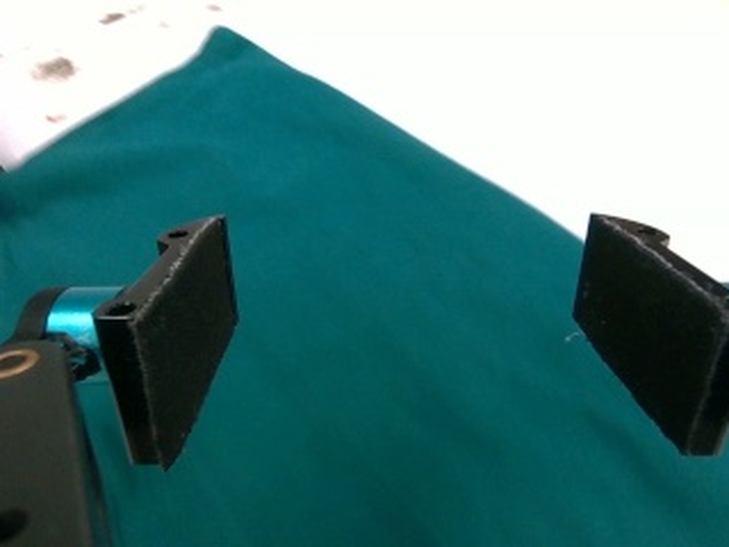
(1) What's the camera's distance to the surface at (x=128, y=87)? Answer in a sentence.
Solution: In camera coordinates, the surface at (x=128, y=87) has a depth of 29.5 cm.
(2) whats closer to the camera the surface at (x=354, y=427) or the surface at (x=372, y=286)
Answer in a sentence.
Solution: For the surface at (x=354, y=427) versus the surface at (x=372, y=286), closer to the camera is the surface at (x=354, y=427).
(3) What is the distance between the camera and the surface at (x=625, y=147)? Answer in a sentence.
Solution: The surface at (x=625, y=147) sits 24.2 cm from the camera.
(4) What depth does the camera see the surface at (x=260, y=365) at? Answer in a sentence.
Solution: The surface at (x=260, y=365) is at a depth of 17.8 cm.
(5) How far does the camera sit from the surface at (x=488, y=406)? Answer in a sentence.
Solution: The estimated depth of the surface at (x=488, y=406) from the camera is 16.6 cm.
(6) Given 50 cm, is the surface at (x=452, y=165) nearer the camera than that? Reply YES or NO.
Solution: YES
(7) In three-dimensional space, how far apart are the surface at (x=625, y=147) and the surface at (x=260, y=365)? Answer in a sentence.
Solution: The real-world distance between the surface at (x=625, y=147) and the surface at (x=260, y=365) is approximately 20.2 cm.
(8) Please give distance of the surface at (x=128, y=87) from the surface at (x=488, y=406). Reply in plain English.
Solution: Straight-line distance, the surface at (x=128, y=87) to the surface at (x=488, y=406): 27.3 cm.
